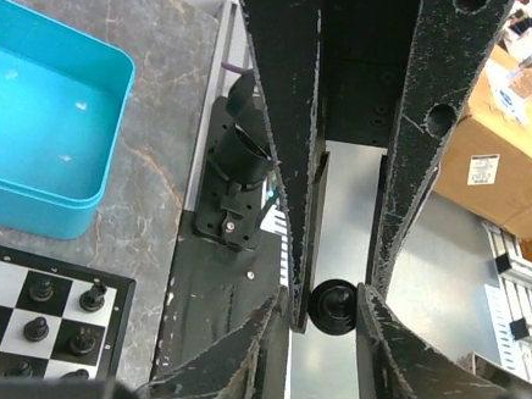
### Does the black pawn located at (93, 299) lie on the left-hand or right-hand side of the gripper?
left

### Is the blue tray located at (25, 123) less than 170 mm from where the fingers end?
no

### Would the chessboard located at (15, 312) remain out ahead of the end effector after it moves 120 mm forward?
no

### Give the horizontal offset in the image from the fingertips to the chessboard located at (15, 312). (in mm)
left 218 mm

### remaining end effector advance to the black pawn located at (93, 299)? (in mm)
114 mm

